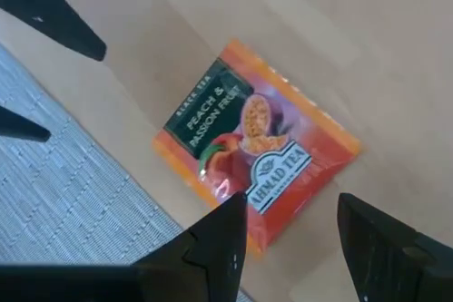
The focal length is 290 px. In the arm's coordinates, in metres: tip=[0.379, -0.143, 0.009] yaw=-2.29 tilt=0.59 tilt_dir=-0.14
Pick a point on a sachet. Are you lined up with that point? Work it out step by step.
Sachet: pixel (251, 136)
Going straight down, the gripper lands at: (306, 210)
Error right in the image ≈ -0.023 m
Error up in the image ≈ 0.033 m
Image right, in the arm's axes = (cos(yaw), sin(yaw)) = (cos(-2.29), sin(-2.29)) = (-0.659, -0.752)
Image up, in the arm's axes = (-sin(yaw), cos(yaw)) = (0.752, -0.659)
Move = error right × image right + error up × image up = -0.023 × (-0.659, -0.752) + 0.033 × (0.752, -0.659) = (0.040, -0.004) m
New position = tip + move = (0.379, -0.143) + (0.040, -0.004) = (0.419, -0.147) m
Length of the move = √(0.040² + (-0.004)²) = 0.040 m
Lined up (within 0.02 m)? 0.040 ≥ 0.02, so no
